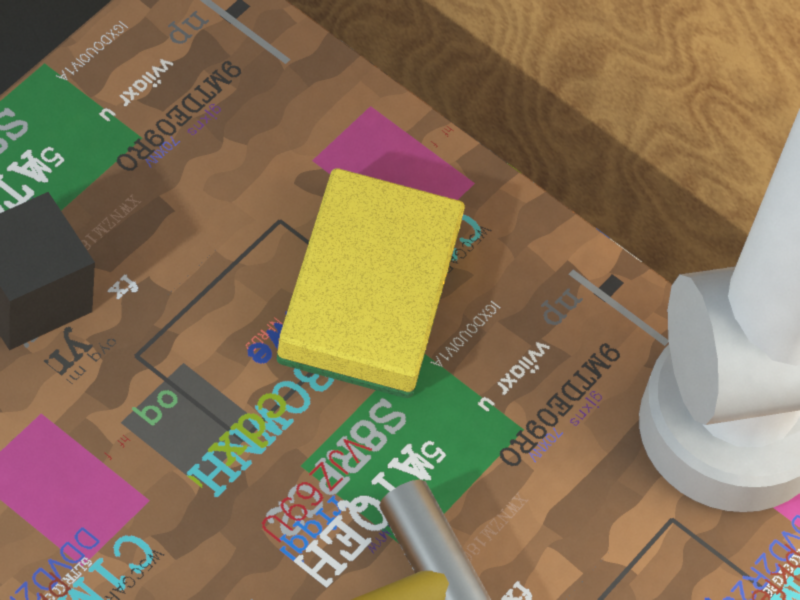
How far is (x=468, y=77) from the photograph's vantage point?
1800mm

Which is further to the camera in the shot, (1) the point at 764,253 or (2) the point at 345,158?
(2) the point at 345,158

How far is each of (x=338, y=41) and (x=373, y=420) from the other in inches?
9.50

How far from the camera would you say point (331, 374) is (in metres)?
1.578

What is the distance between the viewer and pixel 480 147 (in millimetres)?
1670

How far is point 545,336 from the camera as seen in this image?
1.611 metres

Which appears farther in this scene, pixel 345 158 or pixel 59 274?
pixel 345 158

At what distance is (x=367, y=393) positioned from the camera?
1.580m

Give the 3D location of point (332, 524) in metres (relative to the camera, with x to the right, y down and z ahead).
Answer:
(-0.034, 0.113, 1.538)

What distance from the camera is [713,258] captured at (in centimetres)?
175.5

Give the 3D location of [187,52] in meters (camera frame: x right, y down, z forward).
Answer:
(-0.117, -0.136, 1.681)

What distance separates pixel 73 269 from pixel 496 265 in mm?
234

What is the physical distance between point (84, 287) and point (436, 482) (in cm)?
20.6

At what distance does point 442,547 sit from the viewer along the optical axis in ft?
4.948

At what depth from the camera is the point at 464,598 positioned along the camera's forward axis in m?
1.495

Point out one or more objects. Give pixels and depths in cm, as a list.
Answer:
- block (41, 272): 153.9 cm

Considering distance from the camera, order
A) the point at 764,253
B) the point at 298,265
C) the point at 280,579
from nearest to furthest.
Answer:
the point at 764,253
the point at 280,579
the point at 298,265

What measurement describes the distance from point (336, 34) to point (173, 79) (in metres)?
0.217
